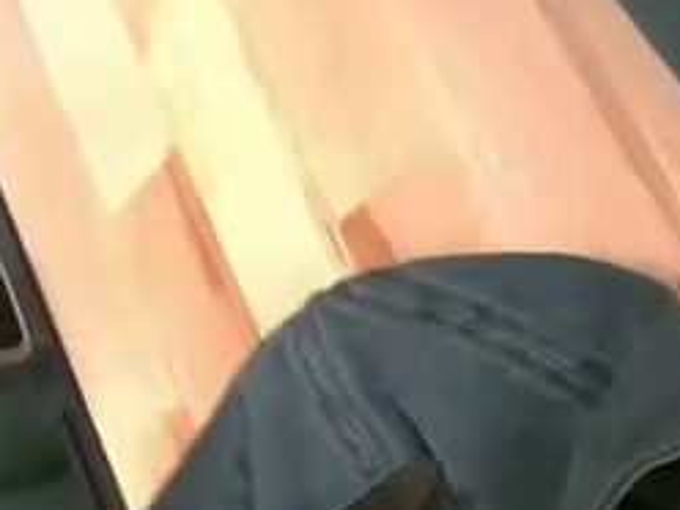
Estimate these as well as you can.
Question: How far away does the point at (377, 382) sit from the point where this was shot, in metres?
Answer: 0.228 m

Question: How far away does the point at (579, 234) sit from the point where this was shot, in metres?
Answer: 0.203 m

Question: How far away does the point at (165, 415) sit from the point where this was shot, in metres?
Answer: 0.310 m

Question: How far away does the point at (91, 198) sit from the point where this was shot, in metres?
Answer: 0.333 m

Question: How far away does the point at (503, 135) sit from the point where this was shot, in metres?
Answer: 0.218 m

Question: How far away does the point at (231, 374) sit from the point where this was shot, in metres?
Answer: 0.286 m

